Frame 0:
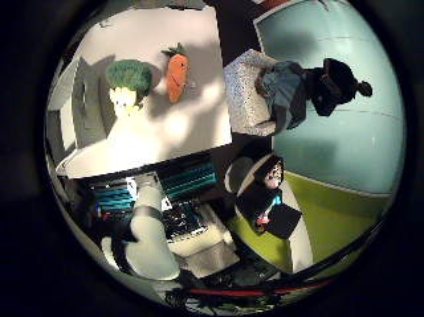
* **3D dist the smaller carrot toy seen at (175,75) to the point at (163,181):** 0.38 meters.
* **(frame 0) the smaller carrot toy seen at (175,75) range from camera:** 0.24 meters.
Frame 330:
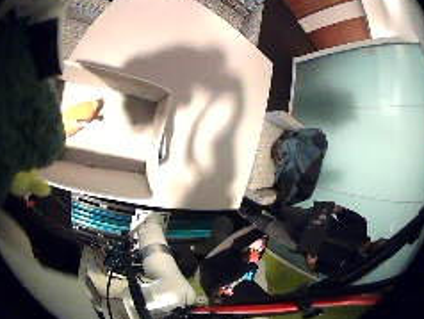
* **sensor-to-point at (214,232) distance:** 1.66 meters.
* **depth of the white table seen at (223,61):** 0.44 meters.
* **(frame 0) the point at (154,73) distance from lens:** 0.25 meters.
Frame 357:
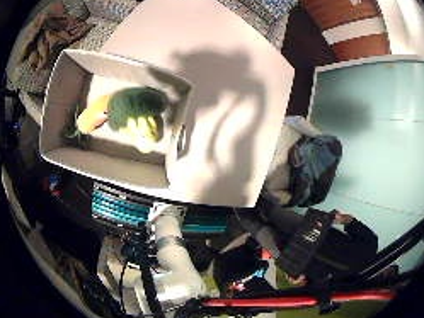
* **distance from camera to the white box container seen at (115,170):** 0.26 meters.
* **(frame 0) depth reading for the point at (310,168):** 1.42 meters.
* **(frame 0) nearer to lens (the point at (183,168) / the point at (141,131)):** The point at (141,131).
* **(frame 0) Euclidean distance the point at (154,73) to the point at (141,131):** 0.19 meters.
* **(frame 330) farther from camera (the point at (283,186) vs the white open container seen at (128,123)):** The point at (283,186).
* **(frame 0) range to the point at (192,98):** 0.33 meters.
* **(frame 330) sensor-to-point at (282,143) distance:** 1.16 meters.
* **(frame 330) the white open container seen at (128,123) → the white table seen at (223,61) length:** 0.43 meters.
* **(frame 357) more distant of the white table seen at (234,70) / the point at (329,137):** The point at (329,137).
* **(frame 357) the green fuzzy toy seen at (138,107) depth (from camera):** 0.24 meters.
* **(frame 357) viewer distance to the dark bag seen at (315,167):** 1.12 meters.
